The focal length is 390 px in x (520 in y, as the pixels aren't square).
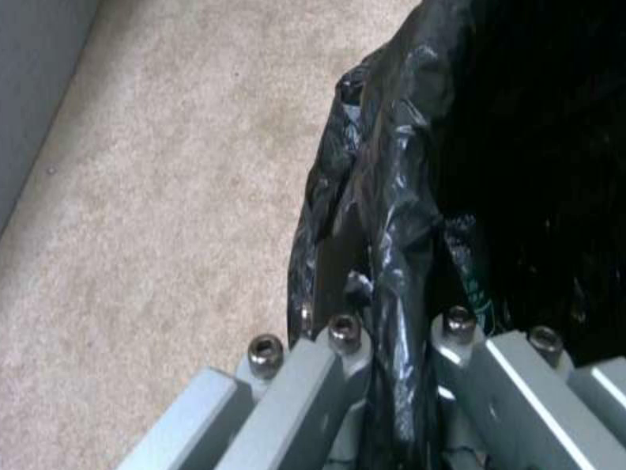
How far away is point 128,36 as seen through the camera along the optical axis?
2.371 feet

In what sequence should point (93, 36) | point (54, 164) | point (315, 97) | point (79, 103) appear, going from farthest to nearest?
point (93, 36), point (79, 103), point (54, 164), point (315, 97)

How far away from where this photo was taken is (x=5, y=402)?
0.449 m

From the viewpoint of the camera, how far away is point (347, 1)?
0.636 meters

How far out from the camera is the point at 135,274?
490 mm

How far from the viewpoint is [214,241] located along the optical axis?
48.7 cm

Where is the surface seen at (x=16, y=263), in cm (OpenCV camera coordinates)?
(-41.0, 2.9, 53.8)

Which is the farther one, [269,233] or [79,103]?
[79,103]

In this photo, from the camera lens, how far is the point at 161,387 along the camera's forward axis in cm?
41.9

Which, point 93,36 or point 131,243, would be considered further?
point 93,36

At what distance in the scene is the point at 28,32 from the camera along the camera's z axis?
0.594 meters

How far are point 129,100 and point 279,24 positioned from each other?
26.7cm

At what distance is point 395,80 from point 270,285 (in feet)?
1.134

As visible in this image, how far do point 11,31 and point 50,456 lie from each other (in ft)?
1.499

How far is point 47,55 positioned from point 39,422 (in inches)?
17.53

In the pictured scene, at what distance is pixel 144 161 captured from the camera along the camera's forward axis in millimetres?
573

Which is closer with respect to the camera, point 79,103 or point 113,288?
point 113,288

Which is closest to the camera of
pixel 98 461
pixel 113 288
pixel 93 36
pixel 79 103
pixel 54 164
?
pixel 98 461

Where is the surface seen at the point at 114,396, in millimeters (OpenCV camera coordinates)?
(-218, 134, 425)

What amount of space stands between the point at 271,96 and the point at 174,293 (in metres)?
0.256

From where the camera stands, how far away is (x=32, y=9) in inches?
23.64

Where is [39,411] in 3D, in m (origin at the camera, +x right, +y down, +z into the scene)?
(-0.307, 0.149, 0.436)

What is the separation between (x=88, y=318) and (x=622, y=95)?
0.533 meters
